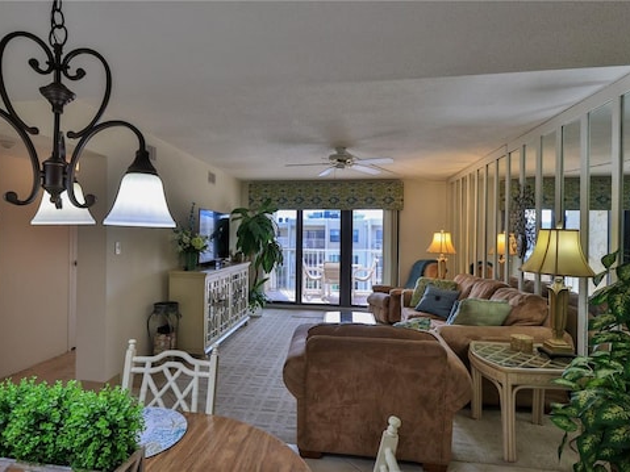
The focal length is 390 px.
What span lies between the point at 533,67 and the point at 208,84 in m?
1.52

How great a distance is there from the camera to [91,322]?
10.8 ft

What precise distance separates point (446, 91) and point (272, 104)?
1265 mm

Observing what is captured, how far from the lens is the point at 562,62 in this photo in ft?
5.76

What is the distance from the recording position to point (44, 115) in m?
2.56

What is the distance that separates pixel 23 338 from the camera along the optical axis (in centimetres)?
367

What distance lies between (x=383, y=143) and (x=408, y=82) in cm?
173

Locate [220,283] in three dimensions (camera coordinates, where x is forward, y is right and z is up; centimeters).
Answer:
(474, -118, -59)

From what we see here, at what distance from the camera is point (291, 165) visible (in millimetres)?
5349

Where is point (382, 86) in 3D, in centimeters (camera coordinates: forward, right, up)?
(267, 45, 102)

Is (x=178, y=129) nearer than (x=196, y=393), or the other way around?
(x=196, y=393)

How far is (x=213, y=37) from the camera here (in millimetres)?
1471

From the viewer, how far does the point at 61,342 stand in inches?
164

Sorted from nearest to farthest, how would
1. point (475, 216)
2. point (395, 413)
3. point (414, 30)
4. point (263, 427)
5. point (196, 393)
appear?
point (414, 30), point (196, 393), point (395, 413), point (263, 427), point (475, 216)

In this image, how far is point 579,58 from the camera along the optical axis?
1.71 meters

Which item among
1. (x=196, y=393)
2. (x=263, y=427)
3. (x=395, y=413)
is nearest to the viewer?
(x=196, y=393)

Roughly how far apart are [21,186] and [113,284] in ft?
4.77

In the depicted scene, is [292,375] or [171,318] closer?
[292,375]

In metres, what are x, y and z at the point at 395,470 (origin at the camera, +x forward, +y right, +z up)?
(0.92, 0.18, -0.54)

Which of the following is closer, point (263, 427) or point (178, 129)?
point (263, 427)

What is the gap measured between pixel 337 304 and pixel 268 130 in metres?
4.35

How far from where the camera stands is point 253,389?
348 centimetres

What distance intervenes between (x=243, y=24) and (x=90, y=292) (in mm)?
2854
